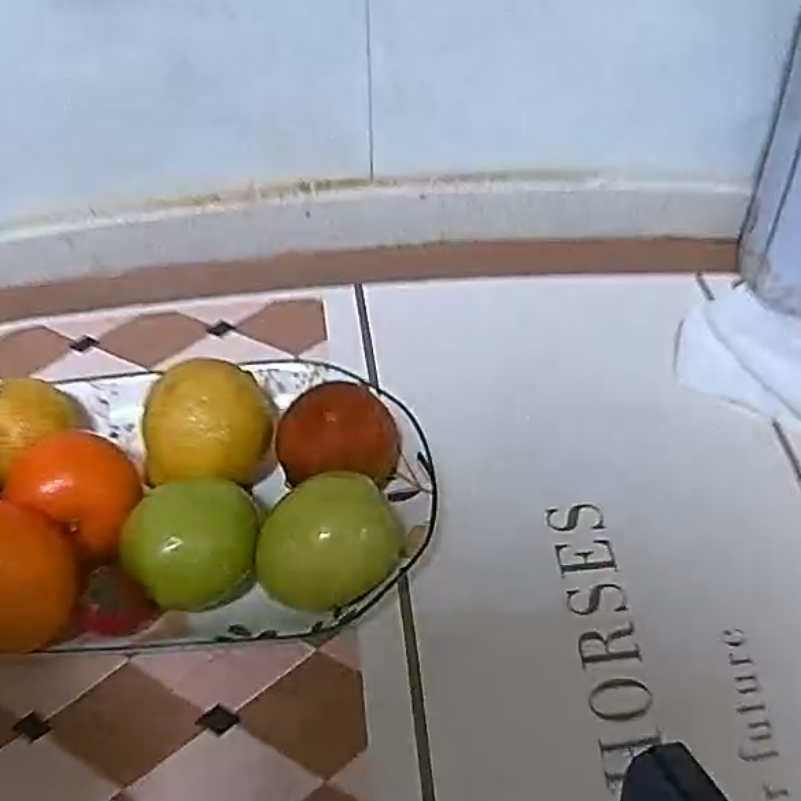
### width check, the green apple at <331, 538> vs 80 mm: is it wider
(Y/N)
N

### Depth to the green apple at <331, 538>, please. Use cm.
It's roughly 34 cm from the lens.

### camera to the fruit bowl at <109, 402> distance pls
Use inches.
Depth: 17 in.

